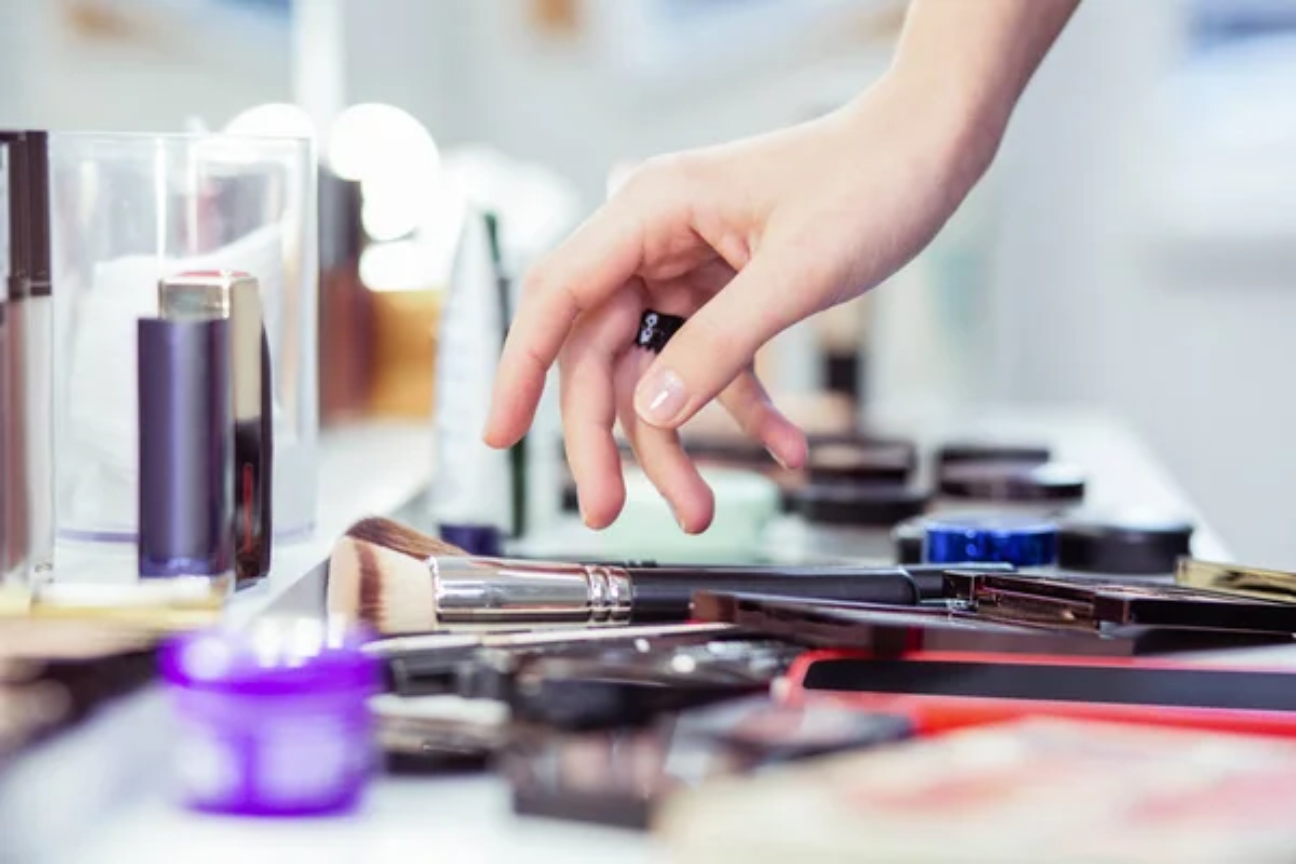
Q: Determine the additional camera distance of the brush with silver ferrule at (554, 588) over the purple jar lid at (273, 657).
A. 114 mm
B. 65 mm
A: A.
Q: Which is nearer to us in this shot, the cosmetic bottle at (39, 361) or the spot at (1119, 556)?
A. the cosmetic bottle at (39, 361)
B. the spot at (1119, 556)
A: A.
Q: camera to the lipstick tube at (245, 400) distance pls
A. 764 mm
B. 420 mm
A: A.
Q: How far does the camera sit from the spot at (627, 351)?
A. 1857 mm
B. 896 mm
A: B.
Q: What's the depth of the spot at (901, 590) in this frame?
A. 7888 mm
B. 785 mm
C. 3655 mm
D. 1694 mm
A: B.
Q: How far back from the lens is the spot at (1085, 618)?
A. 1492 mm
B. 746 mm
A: B.
